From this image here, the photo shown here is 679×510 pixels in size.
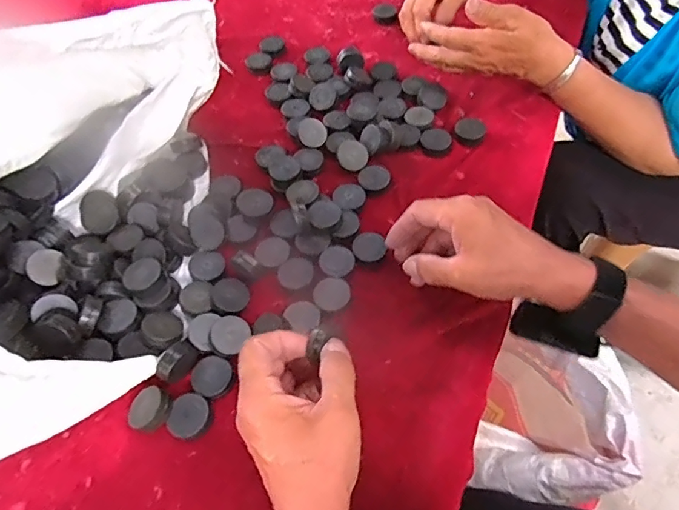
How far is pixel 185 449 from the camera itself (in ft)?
1.209

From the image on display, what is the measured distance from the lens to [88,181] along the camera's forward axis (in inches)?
19.28

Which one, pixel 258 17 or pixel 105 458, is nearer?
pixel 105 458

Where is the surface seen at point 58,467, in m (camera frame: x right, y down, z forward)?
(-0.210, 0.160, 0.374)

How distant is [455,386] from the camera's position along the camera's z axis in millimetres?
386

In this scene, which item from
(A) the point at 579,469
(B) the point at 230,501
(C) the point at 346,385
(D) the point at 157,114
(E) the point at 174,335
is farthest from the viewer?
(A) the point at 579,469

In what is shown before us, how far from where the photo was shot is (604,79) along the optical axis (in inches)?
20.32

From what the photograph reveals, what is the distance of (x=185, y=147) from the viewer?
0.530 m

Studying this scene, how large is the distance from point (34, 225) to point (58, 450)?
0.200 metres

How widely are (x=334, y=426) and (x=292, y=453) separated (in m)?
0.029

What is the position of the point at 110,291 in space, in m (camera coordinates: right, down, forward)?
(-0.197, 0.032, 0.426)

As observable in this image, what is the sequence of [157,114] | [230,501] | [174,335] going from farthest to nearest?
[157,114]
[174,335]
[230,501]

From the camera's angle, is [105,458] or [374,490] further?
[105,458]

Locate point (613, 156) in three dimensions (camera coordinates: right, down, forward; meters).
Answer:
(0.341, -0.122, 0.581)

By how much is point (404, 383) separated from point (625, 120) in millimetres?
406

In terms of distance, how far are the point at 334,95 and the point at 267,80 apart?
0.101 m

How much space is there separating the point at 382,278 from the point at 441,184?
0.137 meters

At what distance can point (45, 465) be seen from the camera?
0.376 metres

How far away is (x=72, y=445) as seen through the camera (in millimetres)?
382

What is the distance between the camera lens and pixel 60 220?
0.485 m

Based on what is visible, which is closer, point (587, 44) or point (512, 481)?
point (512, 481)

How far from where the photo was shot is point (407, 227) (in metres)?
0.409
